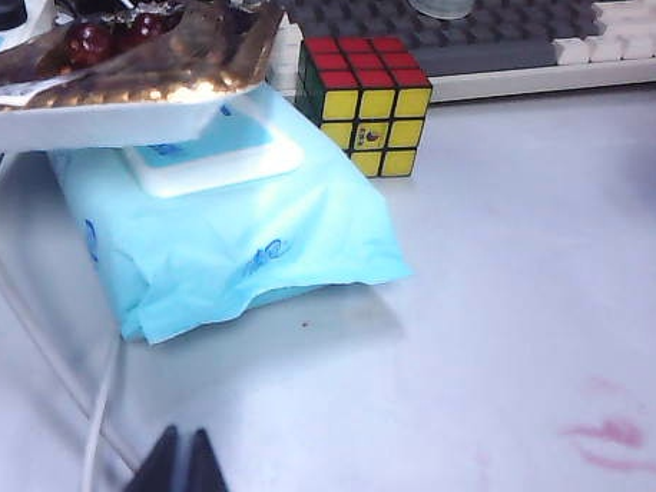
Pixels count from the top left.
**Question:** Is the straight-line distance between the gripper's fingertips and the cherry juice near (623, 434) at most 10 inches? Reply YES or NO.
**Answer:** YES

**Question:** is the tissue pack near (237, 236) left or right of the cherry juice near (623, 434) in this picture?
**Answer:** left

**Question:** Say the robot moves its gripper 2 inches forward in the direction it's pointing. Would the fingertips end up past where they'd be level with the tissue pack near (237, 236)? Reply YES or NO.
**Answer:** NO

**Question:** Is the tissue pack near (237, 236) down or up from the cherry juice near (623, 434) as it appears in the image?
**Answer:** up

